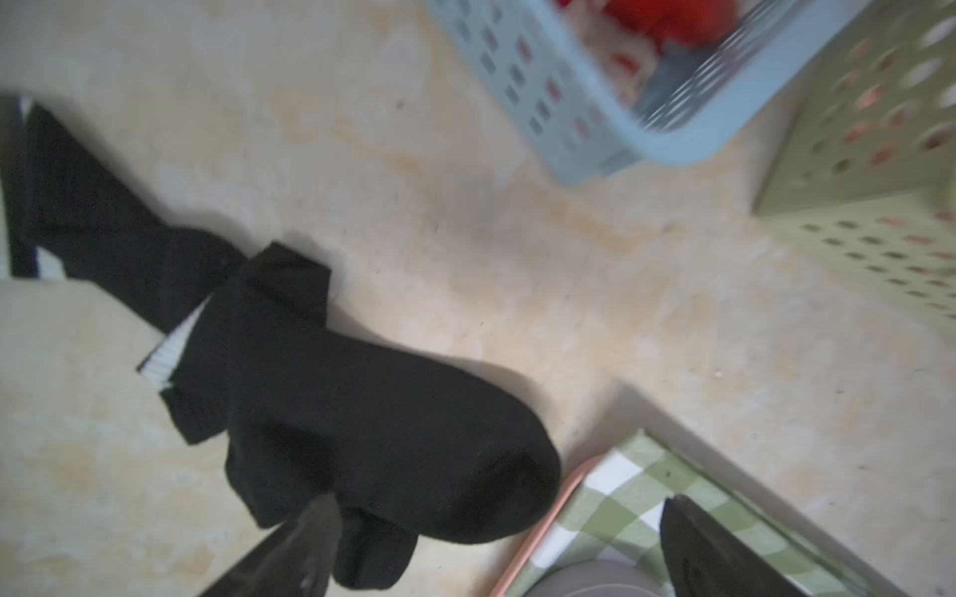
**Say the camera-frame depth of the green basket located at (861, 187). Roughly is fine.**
Somewhere near 130 mm.

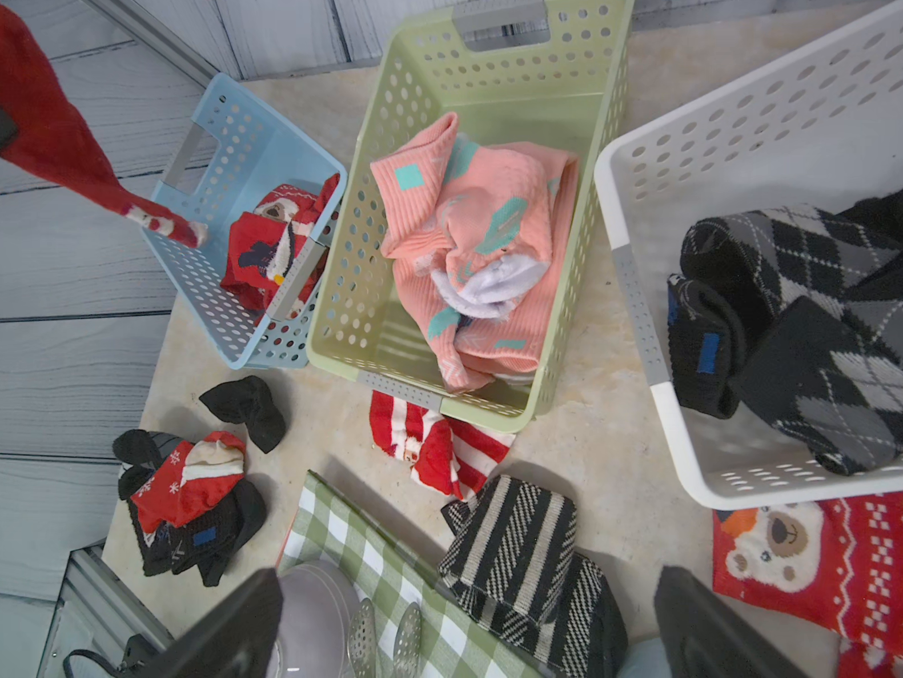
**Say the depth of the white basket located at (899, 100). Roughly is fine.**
Somewhere near 243 mm.

